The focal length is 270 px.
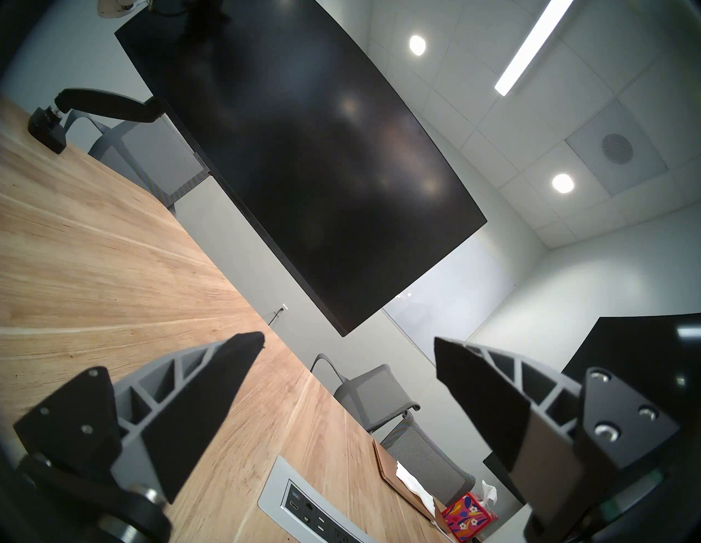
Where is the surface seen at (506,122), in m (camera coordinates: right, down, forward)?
(1.348, -1.281, 2.096)

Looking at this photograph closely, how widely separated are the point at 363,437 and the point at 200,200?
9.343 feet

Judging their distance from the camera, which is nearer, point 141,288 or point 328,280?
point 328,280

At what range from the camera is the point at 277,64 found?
378 millimetres

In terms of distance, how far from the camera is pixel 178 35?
15.04 inches

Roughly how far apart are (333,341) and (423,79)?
2762 millimetres

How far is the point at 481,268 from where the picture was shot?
106.28 inches

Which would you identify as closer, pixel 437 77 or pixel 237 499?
pixel 237 499

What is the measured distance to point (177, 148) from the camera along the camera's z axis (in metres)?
1.14

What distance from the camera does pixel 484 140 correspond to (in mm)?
2441

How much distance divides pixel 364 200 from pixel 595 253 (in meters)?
2.52

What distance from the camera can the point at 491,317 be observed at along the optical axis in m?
2.58

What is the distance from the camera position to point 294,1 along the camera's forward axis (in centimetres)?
37.7

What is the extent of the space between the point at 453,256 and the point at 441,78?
5.668ft

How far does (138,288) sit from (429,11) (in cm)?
274.4

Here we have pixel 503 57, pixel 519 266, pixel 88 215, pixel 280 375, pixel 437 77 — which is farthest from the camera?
pixel 519 266

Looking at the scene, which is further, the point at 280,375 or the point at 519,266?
the point at 519,266

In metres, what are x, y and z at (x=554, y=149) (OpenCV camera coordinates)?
(1.644, -0.974, 1.895)

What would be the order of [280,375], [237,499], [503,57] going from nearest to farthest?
[237,499], [280,375], [503,57]

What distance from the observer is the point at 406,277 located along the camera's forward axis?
0.35 m

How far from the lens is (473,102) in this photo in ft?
7.28

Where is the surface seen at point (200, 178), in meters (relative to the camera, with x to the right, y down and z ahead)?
(-0.702, -0.436, 1.175)

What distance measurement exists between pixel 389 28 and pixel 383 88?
9.312 feet
